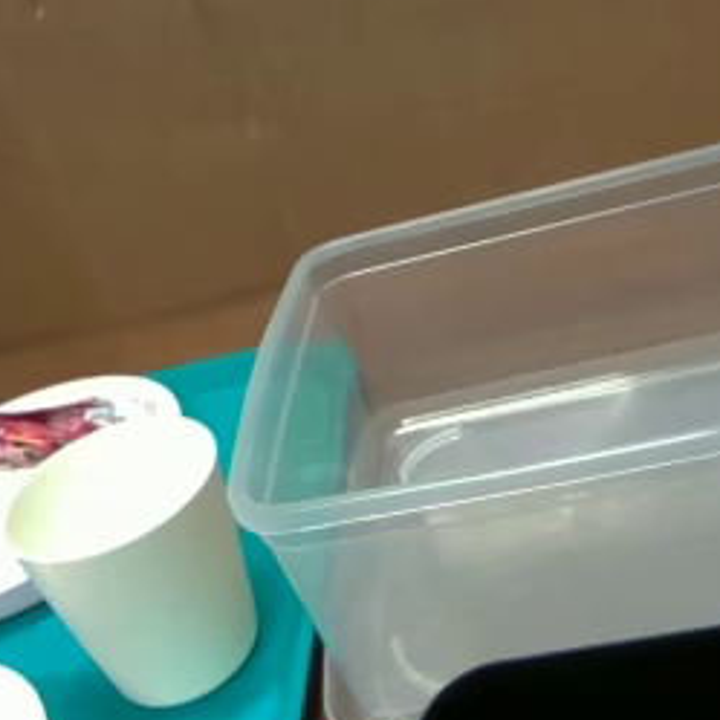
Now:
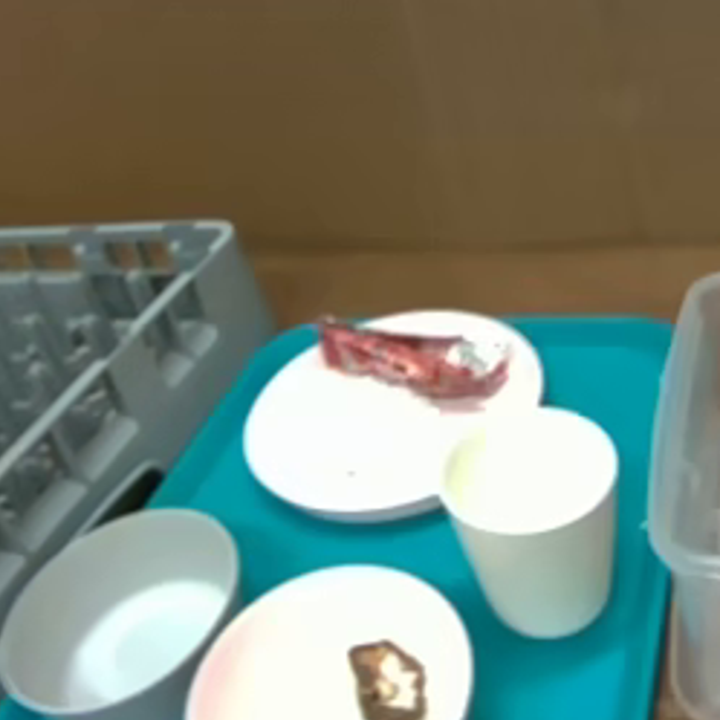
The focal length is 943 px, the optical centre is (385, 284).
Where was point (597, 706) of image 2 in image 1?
out of view
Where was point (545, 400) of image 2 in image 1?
hidden
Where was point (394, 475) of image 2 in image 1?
[12, 568]
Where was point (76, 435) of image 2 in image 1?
out of view
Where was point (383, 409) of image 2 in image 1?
[5, 500]
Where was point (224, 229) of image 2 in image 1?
out of view
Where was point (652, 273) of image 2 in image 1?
hidden
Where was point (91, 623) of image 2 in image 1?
out of view
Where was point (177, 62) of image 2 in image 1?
out of view
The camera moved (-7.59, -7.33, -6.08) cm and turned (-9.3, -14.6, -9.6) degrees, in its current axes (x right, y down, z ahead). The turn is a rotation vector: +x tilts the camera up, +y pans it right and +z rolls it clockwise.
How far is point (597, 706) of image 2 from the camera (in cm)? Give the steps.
In image 1: out of view, so can't triangulate
Depth: about 39.4 cm
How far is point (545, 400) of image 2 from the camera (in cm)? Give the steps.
In image 1: hidden, so can't triangulate
Depth: about 57.2 cm
